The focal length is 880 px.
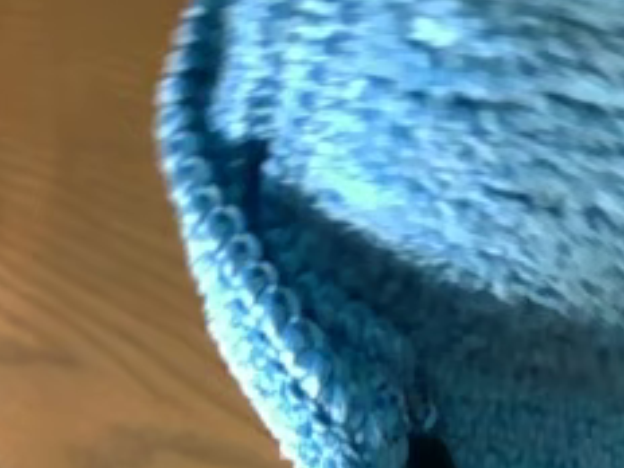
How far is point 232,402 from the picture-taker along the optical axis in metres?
0.247

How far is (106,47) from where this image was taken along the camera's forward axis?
275mm

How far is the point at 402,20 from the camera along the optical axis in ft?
0.702

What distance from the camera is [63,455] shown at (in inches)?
11.79

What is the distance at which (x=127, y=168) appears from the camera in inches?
10.69

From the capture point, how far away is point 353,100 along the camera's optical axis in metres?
0.220

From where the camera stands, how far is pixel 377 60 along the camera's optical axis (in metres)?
0.217

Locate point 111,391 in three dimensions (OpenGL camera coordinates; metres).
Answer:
(-0.062, -0.049, -0.281)

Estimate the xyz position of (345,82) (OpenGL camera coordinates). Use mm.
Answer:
(9, 39, -222)

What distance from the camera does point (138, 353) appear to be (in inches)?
10.70

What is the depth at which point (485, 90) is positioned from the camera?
0.199 meters
